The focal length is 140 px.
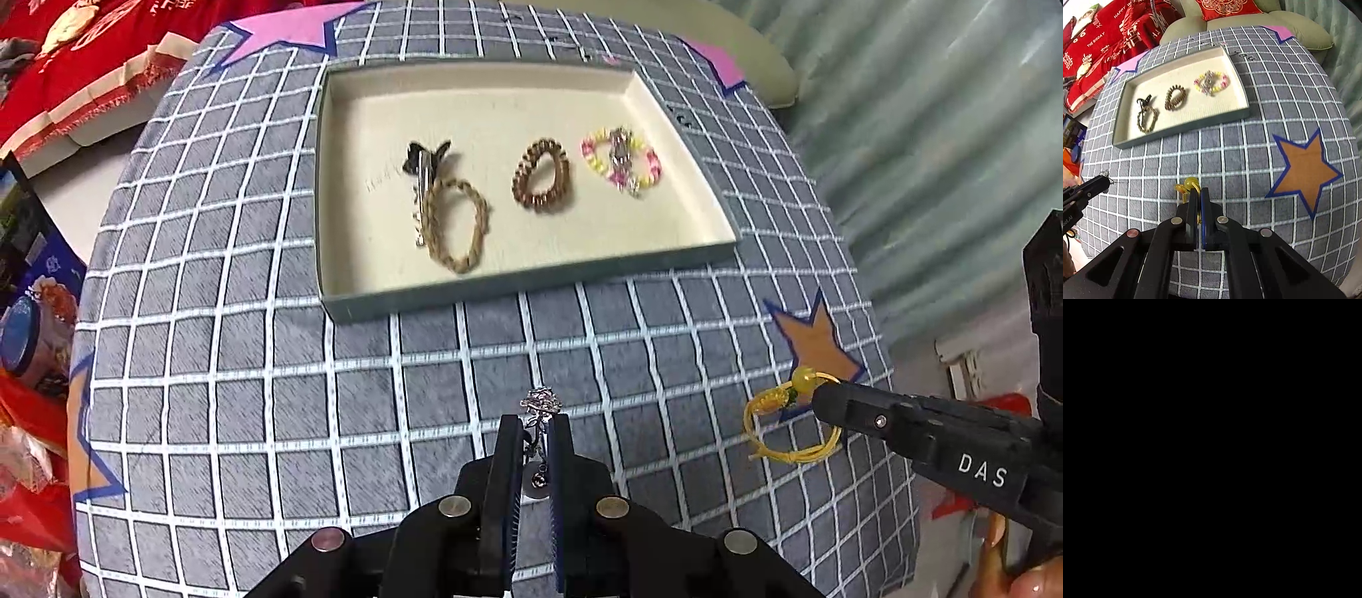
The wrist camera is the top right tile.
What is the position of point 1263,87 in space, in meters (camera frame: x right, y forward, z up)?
(0.107, 0.262, 0.129)

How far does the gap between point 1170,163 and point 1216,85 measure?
0.609 feet

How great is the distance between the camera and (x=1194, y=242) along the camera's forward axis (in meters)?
0.063

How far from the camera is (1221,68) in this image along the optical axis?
29.9cm

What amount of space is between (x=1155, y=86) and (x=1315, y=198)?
1.419ft

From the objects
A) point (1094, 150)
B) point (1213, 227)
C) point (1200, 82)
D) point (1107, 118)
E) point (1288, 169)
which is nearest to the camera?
point (1213, 227)

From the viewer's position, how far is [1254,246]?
6.4 centimetres

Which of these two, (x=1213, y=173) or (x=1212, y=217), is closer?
(x=1212, y=217)

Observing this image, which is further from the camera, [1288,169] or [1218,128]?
[1218,128]

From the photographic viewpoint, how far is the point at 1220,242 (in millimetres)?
63

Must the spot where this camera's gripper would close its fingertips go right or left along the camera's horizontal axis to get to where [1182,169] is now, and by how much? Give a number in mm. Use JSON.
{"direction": "left", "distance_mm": 40}

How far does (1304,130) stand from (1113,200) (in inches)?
16.83

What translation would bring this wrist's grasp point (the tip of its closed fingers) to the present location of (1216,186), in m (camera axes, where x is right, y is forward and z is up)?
(0.019, 0.096, -0.015)

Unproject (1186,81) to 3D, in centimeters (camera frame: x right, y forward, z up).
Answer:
(-5.9, 30.6, 16.2)

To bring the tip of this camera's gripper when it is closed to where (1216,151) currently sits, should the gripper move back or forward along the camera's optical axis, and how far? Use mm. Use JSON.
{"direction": "forward", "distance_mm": 114}

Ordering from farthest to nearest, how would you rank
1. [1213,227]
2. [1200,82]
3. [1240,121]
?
1. [1200,82]
2. [1240,121]
3. [1213,227]

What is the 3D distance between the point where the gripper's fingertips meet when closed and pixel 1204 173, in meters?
0.106

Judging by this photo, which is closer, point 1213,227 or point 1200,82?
point 1213,227

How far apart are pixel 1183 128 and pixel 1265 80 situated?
20.4 cm

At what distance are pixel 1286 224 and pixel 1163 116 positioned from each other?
12.20 inches

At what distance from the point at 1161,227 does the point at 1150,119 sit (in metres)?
0.274

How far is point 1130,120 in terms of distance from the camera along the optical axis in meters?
0.308

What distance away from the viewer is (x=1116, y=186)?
0.862 feet

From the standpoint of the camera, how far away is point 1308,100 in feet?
0.771

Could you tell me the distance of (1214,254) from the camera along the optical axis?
0.185m

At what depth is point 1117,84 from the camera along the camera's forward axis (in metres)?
0.397

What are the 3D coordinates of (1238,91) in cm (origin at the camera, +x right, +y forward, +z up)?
(5.4, 26.5, 11.6)
